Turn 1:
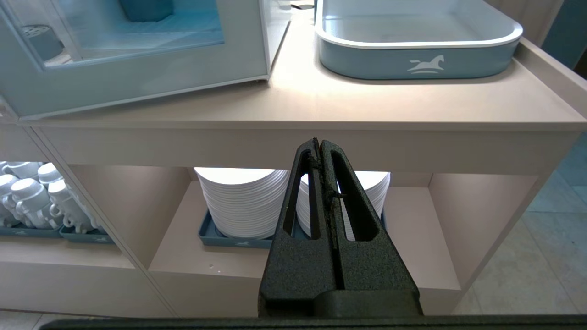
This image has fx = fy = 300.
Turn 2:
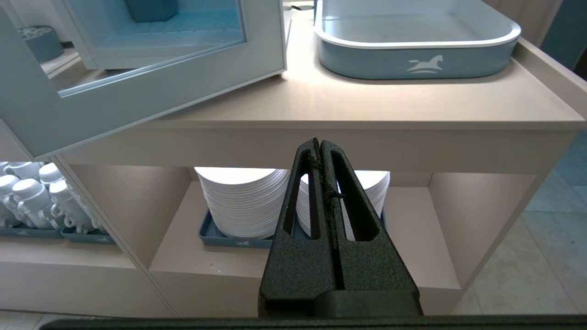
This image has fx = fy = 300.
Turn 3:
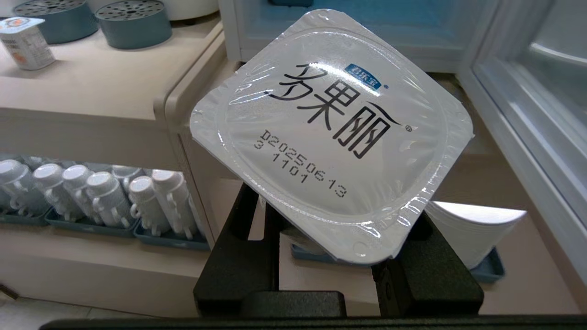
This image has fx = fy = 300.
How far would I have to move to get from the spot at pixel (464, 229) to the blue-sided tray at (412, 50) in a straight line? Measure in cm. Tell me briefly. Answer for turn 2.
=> roughly 47.6 cm
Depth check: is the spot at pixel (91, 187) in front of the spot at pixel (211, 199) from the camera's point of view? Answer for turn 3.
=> No
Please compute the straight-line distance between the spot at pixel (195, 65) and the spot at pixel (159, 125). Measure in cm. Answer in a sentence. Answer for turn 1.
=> They're about 11.3 cm apart.
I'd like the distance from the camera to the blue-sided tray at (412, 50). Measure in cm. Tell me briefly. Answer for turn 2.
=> Depth: 46.1 cm.
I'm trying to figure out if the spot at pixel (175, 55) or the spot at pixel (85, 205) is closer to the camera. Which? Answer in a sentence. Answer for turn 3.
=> The spot at pixel (175, 55) is the nearer one.
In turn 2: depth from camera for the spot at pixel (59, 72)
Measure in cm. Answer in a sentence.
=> I'd say 52.8 cm.
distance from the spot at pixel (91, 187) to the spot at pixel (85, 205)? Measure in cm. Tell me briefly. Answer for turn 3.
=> 8.5 cm
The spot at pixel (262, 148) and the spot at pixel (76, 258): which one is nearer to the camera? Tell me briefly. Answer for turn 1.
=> Going with the spot at pixel (262, 148).
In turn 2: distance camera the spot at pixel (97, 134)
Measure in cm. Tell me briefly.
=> 38.9 cm from the camera.
